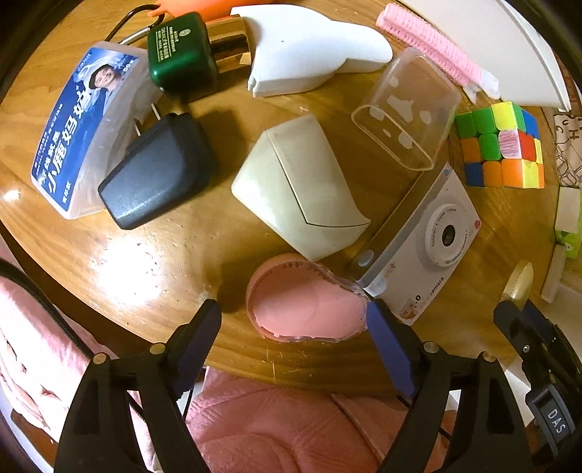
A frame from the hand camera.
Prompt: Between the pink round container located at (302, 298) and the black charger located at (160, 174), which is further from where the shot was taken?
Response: The pink round container.

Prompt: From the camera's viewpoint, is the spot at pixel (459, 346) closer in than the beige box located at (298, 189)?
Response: No.

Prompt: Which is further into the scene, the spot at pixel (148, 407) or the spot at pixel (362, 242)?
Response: The spot at pixel (362, 242).

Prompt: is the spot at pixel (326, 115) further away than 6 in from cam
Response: No.

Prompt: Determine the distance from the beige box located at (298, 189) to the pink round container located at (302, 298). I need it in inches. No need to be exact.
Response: 2 in.

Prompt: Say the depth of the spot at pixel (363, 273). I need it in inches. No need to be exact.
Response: 5 in.

